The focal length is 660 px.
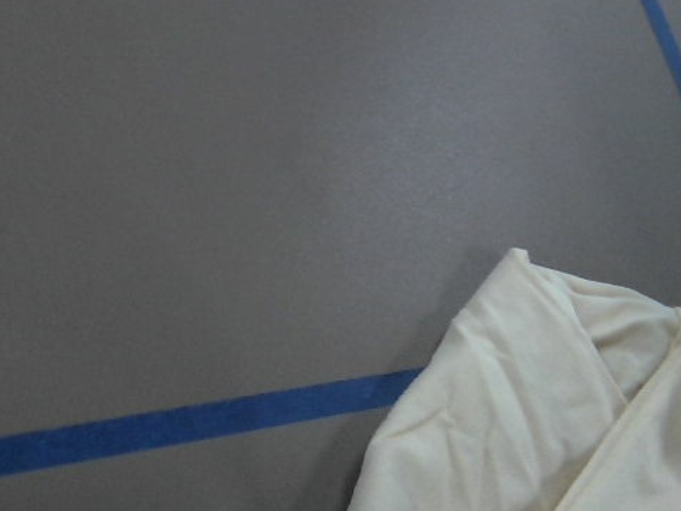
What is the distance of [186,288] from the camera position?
0.197 meters

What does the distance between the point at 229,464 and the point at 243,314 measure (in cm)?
4.4

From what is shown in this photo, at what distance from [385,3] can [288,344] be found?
0.143 m

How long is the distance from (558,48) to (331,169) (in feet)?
0.379

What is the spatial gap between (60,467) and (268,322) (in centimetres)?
6.7

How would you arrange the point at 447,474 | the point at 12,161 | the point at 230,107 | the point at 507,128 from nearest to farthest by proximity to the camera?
1. the point at 447,474
2. the point at 12,161
3. the point at 230,107
4. the point at 507,128

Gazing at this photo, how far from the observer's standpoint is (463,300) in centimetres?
21.5

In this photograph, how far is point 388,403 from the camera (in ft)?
0.643

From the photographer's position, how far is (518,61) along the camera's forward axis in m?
0.261

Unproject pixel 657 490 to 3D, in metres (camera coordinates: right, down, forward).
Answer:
(0.094, 0.070, 0.190)

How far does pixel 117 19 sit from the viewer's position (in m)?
0.231

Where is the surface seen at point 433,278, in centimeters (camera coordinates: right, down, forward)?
(3.1, 0.8, 21.6)

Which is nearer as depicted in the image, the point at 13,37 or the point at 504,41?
the point at 13,37

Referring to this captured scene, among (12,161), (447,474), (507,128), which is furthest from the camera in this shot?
(507,128)

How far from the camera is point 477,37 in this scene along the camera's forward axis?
0.858 feet

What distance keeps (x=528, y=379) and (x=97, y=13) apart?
0.187 metres

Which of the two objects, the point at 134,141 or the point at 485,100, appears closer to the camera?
the point at 134,141

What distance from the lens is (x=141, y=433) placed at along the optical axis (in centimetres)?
17.8

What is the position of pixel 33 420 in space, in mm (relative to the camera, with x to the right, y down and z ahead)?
(-81, 43, 175)

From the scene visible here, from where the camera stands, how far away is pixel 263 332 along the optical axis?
197 mm

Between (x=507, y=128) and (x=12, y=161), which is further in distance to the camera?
(x=507, y=128)

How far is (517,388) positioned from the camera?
0.637 ft

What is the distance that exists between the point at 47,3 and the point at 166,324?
12.0 centimetres
